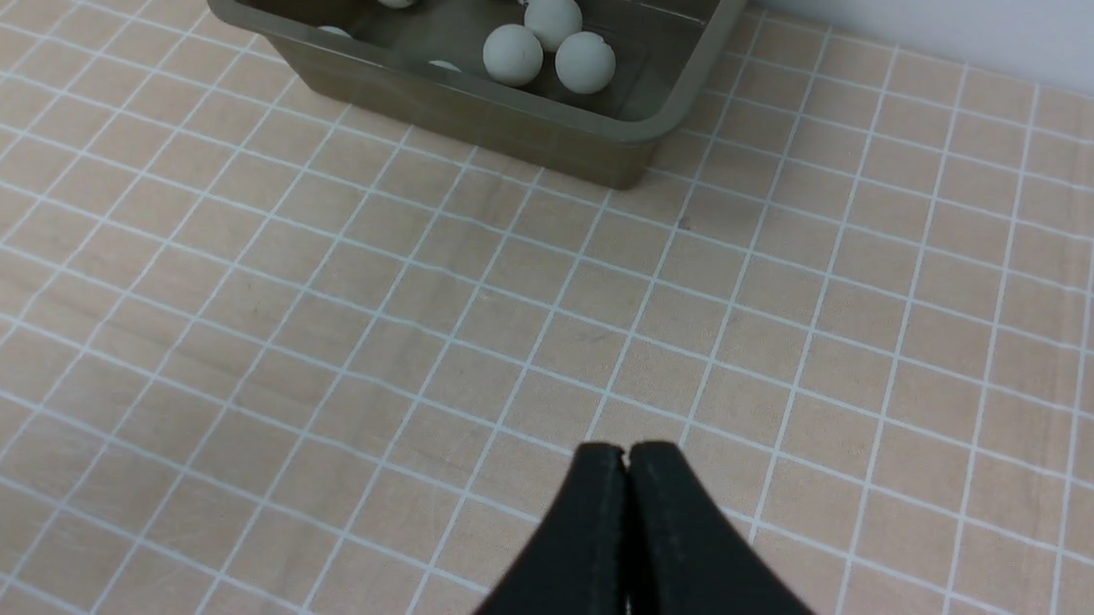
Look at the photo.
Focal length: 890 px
depth of the table tennis ball seen at <584, 54> (inches): 23
